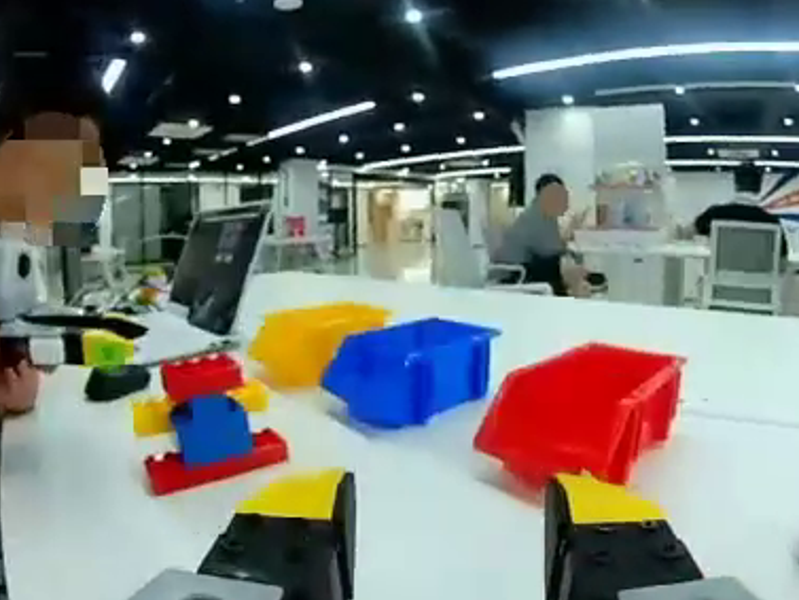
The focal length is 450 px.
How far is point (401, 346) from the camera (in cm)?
53.7
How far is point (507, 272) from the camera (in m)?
2.998
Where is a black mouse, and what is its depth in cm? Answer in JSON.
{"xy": [107, 384], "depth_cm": 41.7}
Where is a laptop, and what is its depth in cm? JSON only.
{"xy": [223, 240], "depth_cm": 79.3}
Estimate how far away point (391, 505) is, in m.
0.293
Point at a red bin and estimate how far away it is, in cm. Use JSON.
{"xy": [573, 412], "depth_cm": 40.5}
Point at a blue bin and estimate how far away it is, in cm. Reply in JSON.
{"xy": [399, 374], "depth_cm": 41.3}
